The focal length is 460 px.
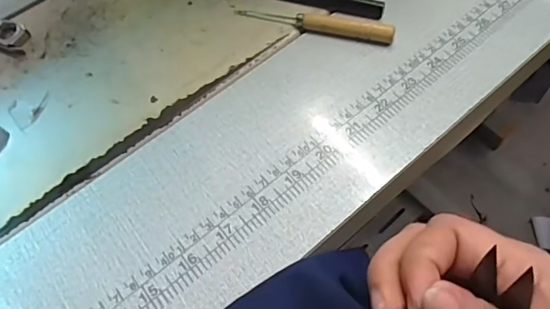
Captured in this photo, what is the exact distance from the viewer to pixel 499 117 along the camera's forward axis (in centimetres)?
103.3

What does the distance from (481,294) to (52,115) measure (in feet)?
0.944

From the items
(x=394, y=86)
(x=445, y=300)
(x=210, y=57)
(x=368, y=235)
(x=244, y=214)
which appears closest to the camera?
(x=445, y=300)

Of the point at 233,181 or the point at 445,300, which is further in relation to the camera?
the point at 233,181

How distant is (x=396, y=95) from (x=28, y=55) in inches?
10.74

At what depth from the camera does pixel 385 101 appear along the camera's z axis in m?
0.297

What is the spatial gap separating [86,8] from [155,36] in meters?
0.070

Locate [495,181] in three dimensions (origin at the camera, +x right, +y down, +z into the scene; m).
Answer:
(0.517, 0.065, 1.048)

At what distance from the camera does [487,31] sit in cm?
31.2

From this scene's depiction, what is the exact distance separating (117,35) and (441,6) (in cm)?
24.4

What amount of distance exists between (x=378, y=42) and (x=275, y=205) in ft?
0.452

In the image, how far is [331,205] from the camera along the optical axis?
268 millimetres

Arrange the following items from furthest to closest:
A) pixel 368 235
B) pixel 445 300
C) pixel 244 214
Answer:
pixel 368 235 > pixel 244 214 > pixel 445 300

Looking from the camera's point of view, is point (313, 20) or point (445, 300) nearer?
point (445, 300)

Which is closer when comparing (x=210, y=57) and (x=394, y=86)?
(x=394, y=86)

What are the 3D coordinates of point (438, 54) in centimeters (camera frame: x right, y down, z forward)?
(11.3, -6.9, 30.8)

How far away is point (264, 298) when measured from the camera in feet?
0.677

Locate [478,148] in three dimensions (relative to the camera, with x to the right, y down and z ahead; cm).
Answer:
(47.9, -1.4, 104.9)

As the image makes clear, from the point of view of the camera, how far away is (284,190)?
0.276 meters

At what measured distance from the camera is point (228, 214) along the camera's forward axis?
274mm

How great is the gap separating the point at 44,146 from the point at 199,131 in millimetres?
103

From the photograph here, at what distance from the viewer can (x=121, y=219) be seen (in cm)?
28.3

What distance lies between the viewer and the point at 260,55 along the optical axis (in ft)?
1.082
